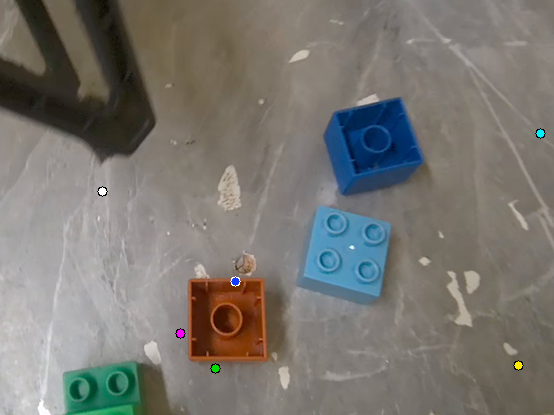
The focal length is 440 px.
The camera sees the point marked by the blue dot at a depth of 185 mm.
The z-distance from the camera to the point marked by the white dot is 212 mm.
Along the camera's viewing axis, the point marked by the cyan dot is 262 mm out.
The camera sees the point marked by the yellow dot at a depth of 219 mm.
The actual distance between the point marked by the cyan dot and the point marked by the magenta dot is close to 198 mm.
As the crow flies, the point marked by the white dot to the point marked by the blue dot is 84 mm.
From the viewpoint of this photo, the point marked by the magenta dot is 196 mm away.
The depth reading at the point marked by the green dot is 193 mm.
